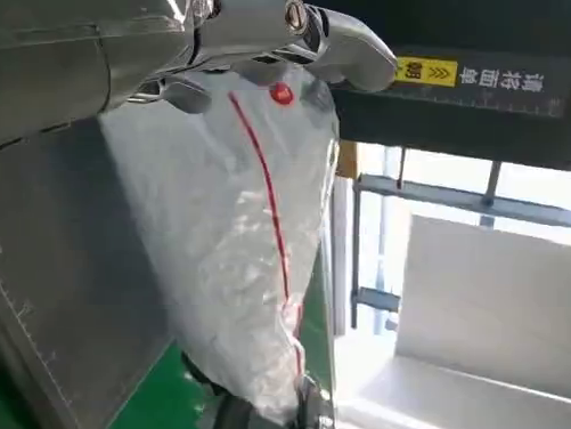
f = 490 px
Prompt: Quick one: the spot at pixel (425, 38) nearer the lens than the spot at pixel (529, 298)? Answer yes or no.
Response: Yes.

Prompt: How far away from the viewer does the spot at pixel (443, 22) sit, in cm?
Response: 39.2 centimetres, roughly.

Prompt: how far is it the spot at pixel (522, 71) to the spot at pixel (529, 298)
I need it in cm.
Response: 260.8 centimetres

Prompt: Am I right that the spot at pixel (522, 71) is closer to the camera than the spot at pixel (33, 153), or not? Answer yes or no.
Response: No.

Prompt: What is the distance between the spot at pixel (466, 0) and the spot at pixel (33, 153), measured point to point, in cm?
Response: Just about 33.3 centimetres.

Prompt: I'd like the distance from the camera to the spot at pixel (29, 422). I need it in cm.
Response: Close to 34.8 centimetres.

